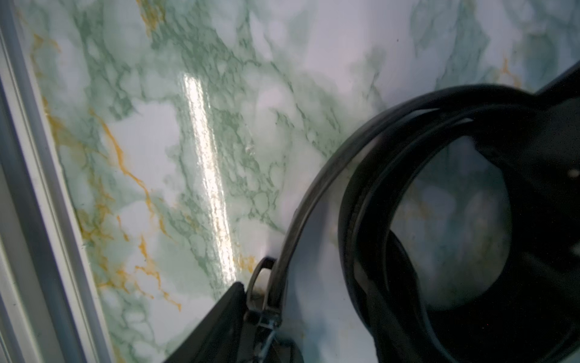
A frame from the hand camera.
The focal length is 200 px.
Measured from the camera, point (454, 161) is 12.4 cm away.
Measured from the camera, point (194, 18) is 10.3 cm away.
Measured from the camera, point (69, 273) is 11.4 cm away.
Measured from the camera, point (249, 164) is 11.4 cm away.
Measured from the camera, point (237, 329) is 8.9 cm away.
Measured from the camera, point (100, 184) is 10.9 cm away.
